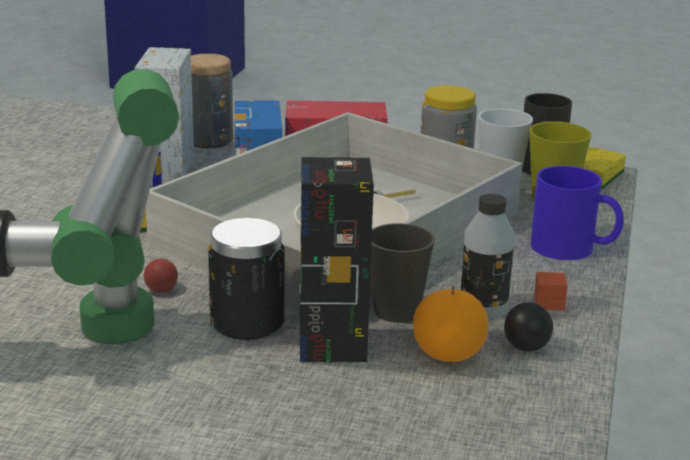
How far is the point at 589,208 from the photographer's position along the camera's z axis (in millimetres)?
1449

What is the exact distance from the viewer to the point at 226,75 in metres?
1.76

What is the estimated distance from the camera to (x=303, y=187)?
115.1cm

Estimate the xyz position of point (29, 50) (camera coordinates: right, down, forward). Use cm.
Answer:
(-123.9, -70.3, 459.4)

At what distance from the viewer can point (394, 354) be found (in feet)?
4.12

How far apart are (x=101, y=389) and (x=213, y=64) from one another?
2.299ft

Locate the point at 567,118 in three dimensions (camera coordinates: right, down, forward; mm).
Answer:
(322, -162, 1696)

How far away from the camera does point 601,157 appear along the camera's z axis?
172.3 cm

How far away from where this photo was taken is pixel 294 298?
1.34 m

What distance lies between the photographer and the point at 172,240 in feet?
4.75

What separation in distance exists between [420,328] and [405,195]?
1.460 ft

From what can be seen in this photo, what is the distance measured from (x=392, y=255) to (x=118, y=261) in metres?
0.29

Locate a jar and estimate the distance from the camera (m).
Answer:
(212, 100), 1.755 m

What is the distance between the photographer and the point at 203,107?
175.8 centimetres

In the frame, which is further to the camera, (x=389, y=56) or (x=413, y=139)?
(x=389, y=56)

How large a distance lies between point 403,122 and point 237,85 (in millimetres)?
690

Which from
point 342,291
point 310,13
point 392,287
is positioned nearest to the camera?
point 342,291

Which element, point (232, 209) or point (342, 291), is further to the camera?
point (232, 209)

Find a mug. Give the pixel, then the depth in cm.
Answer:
[569, 213], 144.5 cm
